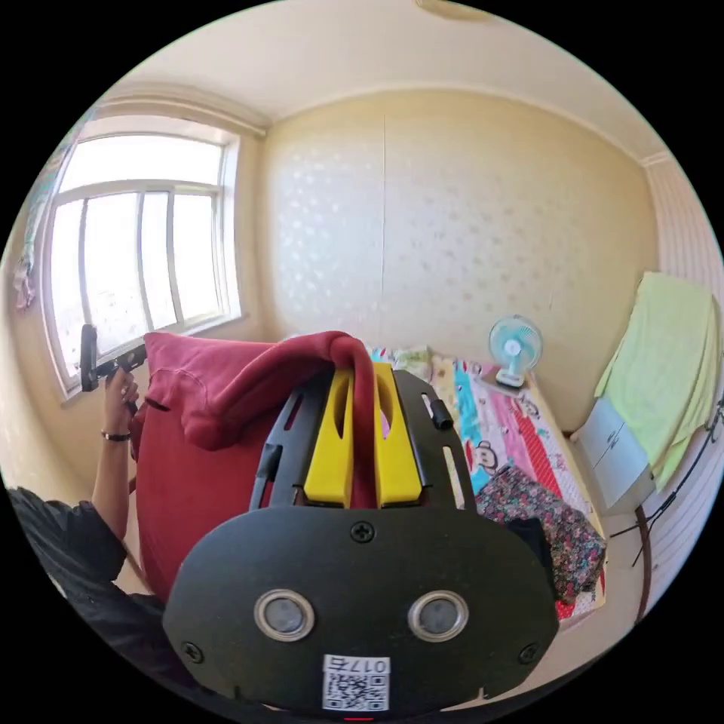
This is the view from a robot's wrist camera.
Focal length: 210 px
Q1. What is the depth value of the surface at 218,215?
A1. 162.5 cm

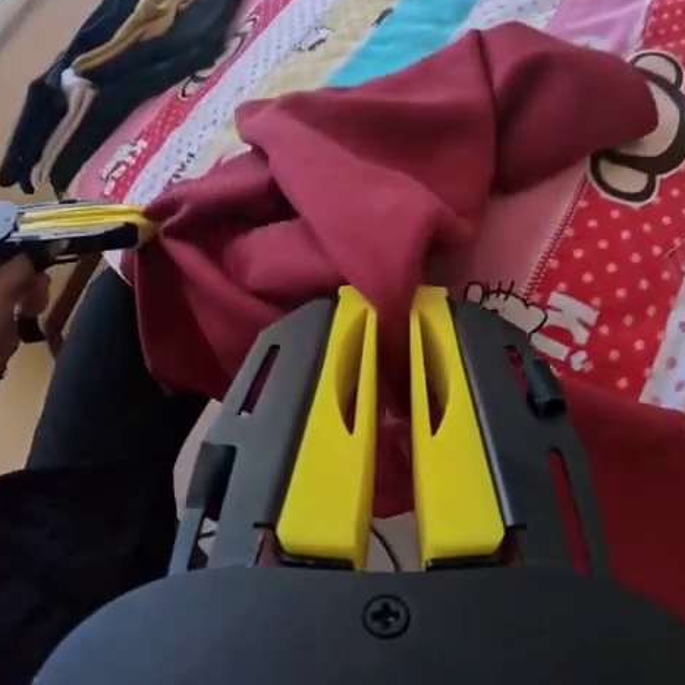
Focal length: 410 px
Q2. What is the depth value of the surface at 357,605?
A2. 5.0 cm

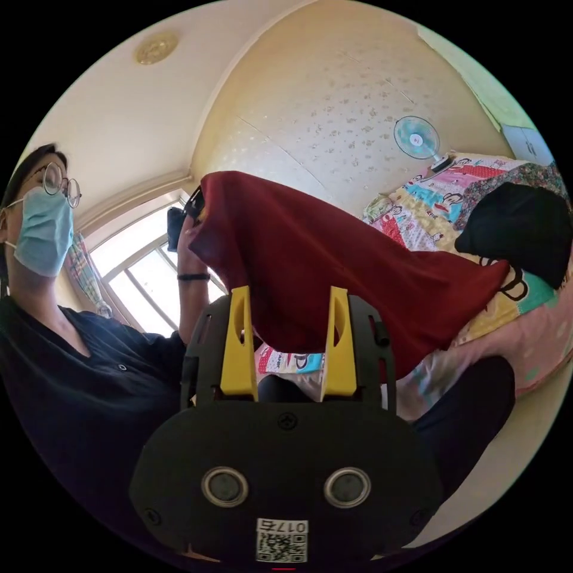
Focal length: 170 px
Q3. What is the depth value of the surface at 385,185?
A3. 137.0 cm

